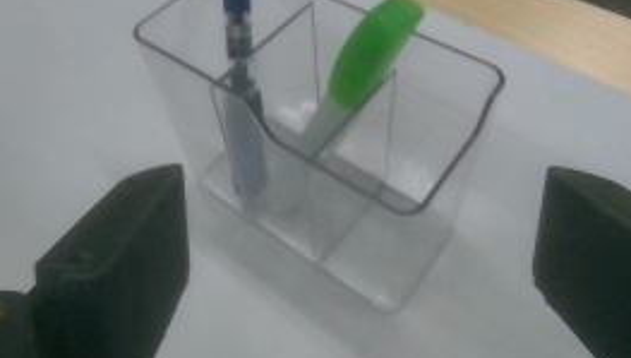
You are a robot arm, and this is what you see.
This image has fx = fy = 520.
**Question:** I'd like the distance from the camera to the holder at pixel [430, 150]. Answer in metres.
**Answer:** 0.222 m.

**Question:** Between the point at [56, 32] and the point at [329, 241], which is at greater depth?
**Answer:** The point at [56, 32].

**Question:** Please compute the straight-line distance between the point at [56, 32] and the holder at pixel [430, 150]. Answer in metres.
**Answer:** 0.284 m.

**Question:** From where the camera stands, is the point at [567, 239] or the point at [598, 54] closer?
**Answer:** The point at [567, 239].

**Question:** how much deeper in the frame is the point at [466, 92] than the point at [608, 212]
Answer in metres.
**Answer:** 0.112 m.

